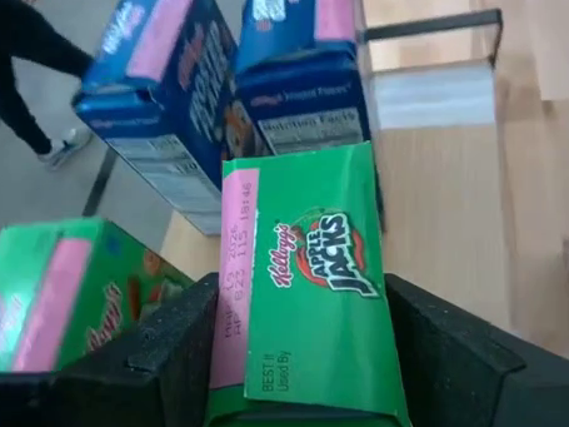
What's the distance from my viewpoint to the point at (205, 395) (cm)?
8.1 cm.
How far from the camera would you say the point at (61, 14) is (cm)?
256.4 cm.
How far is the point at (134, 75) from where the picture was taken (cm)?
14.3 cm.
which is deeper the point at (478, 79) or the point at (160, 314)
The point at (478, 79).
